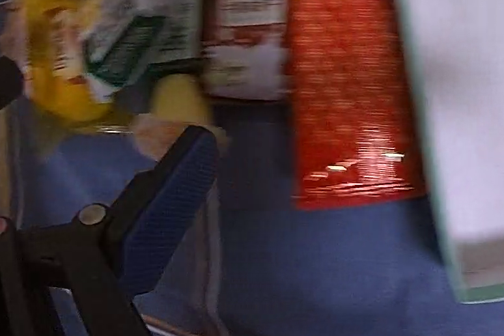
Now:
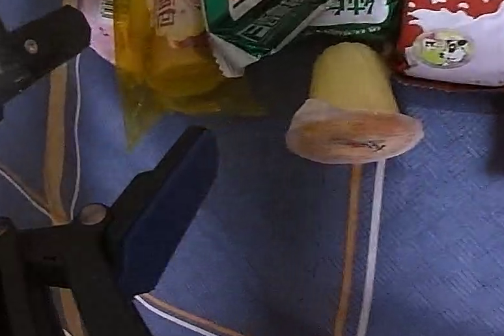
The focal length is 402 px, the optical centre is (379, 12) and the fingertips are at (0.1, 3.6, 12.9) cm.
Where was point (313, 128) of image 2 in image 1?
[146, 134]
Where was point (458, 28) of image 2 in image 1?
[238, 58]
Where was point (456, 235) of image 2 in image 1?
[267, 221]
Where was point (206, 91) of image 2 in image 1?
[98, 116]
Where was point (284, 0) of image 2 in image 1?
[123, 47]
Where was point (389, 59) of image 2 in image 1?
[201, 84]
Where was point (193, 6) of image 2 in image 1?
[78, 53]
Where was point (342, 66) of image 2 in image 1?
[166, 91]
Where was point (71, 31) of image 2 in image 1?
[7, 81]
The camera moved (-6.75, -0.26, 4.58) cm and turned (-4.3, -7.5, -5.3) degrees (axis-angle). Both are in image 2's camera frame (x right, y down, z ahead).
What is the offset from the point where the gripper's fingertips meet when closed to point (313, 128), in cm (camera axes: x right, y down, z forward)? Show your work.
Match in image 1: (146, 134)
Lens distortion: too large to triangulate
Depth by eye ≈ 12.2 cm
Right of the camera ≈ -2.1 cm
Down from the camera ≈ 3.7 cm
From the fingertips = (right, down, depth) − fingertips = (-2.1, 3.7, 12.2) − (0.1, 3.6, 12.9) = (-2.2, 0.1, -0.7) cm
Is that point where the fingertips would close? maybe
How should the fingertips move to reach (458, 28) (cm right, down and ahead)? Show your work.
Match in image 1: (238, 58)
Lens distortion: small
Corrected for the turn = (238, 58) rotated by (4.3, 7.5, 5.3) degrees = (293, 16)
Shift in x = 293 − 458 = -165 px
Pixels from centre = 293 − 379 = -86 px
Depth = (focal length × move right − pixels from centre × move ahead) ÷ shift = (402 × (-6.75) − (-86) × 4.58) ÷ (-165) = (-2713.5 − (-393.88)) ÷ (-165) = -2319.62 ÷ (-165) = 14.1 cm
Right of the camera = (x − centre x) × depth ÷ focal length = (458 − 379) × 14.1 ÷ 402 = 2.8 cm
Down from the camera = (y − centre y) × depth ÷ focal length = (28 − 12) × 14.1 ÷ 402 = 0.6 cm
From the fingertips = (right, down, depth) − fingertips = (2.8, 0.6, 14.1) − (0.1, 3.6, 12.9) = (2.7, -3.0, 1.2) cm
Is that point where the fingertips would close? no
